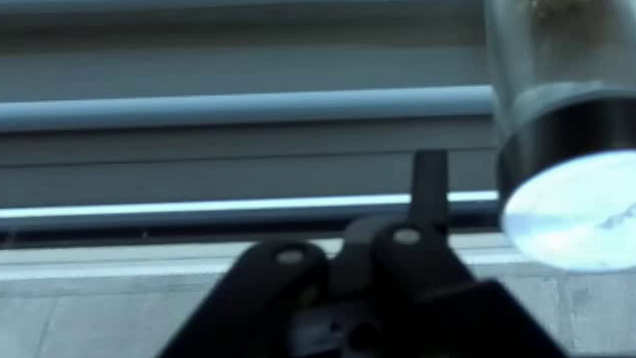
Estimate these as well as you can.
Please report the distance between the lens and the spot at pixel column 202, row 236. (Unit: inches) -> roughly 9.1in
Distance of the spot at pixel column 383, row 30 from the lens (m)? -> roughly 0.220m
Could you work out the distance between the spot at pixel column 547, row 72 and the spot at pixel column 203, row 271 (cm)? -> roughly 14.3cm
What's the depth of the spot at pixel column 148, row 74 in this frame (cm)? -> roughly 22.2cm
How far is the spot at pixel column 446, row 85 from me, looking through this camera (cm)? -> roughly 21.0cm
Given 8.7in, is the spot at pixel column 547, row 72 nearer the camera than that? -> yes
